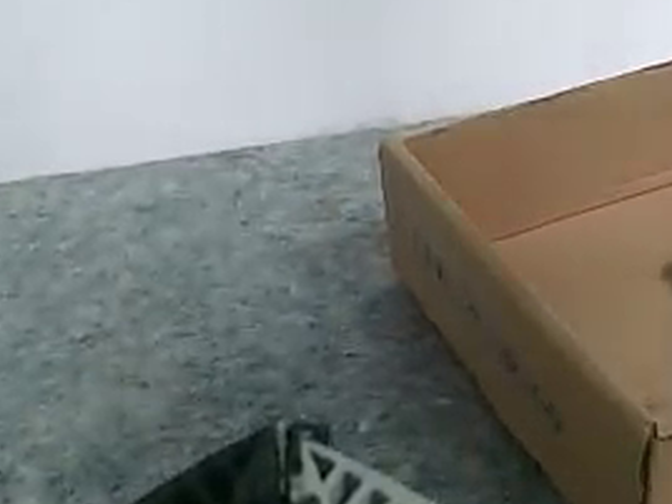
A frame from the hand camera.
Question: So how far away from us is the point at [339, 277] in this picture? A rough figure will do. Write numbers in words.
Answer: Three hundred eighty-one millimetres.

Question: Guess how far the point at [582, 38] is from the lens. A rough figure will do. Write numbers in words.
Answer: Four hundred sixty-two millimetres.

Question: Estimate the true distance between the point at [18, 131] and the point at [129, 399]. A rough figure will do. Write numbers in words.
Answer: One hundred seventy-two millimetres.

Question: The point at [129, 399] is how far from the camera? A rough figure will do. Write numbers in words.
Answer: Three hundred thirty-nine millimetres.

